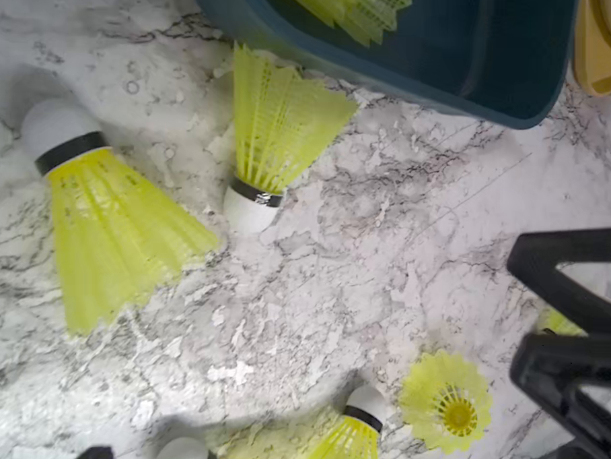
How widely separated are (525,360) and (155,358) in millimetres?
169

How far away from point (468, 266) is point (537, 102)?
0.130m

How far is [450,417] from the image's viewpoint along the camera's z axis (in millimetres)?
331

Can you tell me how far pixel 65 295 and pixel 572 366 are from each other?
0.532ft

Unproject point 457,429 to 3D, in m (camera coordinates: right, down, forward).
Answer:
(0.113, 0.136, 0.332)

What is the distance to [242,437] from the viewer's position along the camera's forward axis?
0.259 meters

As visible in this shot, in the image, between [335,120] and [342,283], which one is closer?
[335,120]

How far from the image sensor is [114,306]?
6.18 inches

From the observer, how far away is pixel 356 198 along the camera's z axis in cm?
27.8

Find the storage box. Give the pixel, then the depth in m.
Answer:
[526,9], 0.293 m

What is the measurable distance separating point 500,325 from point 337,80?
26.0 cm

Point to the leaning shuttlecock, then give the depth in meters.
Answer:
(275,129), 0.195 meters

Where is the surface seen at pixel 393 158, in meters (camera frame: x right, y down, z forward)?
(0.059, -0.044, 0.291)

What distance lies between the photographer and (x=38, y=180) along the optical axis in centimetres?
18.4

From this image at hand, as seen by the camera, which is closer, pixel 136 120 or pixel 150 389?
pixel 136 120

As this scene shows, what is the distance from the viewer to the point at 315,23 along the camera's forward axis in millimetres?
238

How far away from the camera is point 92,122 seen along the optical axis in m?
0.172

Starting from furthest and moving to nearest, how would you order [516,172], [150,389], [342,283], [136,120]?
[516,172] → [342,283] → [150,389] → [136,120]

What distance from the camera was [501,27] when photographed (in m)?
0.305

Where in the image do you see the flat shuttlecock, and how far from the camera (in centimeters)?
[122,241], 16.0 centimeters
